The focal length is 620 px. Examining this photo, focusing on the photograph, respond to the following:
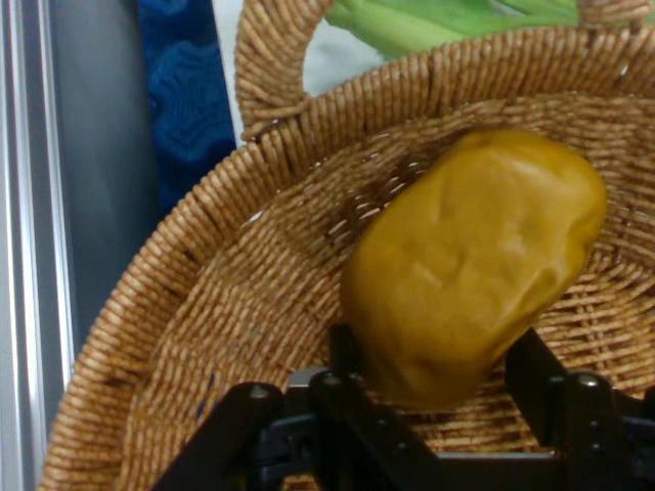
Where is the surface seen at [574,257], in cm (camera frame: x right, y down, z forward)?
(6.1, 0.3, 15.5)

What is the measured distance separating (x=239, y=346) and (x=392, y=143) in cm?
8.7

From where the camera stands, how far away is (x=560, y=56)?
172 millimetres

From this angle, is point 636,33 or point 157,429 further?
point 157,429

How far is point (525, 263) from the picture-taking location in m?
0.152

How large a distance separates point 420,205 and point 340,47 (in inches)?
5.32

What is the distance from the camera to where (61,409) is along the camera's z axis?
17.5 cm

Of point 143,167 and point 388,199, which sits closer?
point 388,199

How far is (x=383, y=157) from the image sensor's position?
0.202 meters

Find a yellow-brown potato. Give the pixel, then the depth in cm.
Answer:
(472,261), 15.4 cm

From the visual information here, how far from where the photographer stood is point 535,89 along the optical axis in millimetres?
185

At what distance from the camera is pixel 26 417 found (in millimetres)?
356

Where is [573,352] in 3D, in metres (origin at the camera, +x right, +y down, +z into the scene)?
(0.084, 0.037, 0.214)

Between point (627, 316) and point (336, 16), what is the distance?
165 millimetres

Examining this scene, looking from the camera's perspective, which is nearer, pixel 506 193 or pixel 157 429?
pixel 506 193

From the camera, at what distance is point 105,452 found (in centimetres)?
18.1

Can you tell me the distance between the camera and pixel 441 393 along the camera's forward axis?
0.164 m

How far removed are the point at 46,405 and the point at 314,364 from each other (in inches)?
8.56
